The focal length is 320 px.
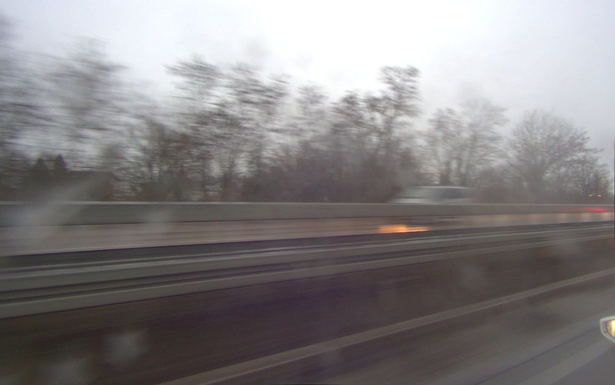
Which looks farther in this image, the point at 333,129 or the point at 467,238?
the point at 333,129

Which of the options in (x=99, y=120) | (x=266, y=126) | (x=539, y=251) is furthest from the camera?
(x=266, y=126)

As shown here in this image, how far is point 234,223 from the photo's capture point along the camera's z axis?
3.43 meters

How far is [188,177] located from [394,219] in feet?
61.7

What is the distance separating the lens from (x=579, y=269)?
6.09m

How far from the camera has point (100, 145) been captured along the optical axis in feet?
54.6

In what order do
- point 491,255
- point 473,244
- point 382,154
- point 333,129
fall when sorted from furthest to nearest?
point 382,154 > point 333,129 > point 491,255 > point 473,244

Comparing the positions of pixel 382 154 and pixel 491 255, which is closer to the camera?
pixel 491 255

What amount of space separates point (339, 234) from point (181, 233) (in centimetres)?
242

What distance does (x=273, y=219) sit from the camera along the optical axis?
3.68 meters

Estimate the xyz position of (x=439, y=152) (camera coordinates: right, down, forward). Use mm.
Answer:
(12508, -3889, 30324)

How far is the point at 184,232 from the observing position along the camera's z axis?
3.29m

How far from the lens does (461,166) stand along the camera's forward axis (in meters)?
32.6

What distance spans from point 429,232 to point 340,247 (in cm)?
216

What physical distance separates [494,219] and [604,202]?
489cm

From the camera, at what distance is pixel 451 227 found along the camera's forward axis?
6272 mm

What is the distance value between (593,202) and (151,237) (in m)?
10.4

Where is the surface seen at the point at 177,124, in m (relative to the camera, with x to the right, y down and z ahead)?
(-7.57, -3.84, 18.10)

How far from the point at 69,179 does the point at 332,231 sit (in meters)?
19.7

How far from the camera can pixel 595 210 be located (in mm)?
8546

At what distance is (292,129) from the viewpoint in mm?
25130

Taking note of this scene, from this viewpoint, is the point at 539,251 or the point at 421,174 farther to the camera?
the point at 421,174

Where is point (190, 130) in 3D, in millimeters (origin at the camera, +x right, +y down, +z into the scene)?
(-8709, -4501, 23079)
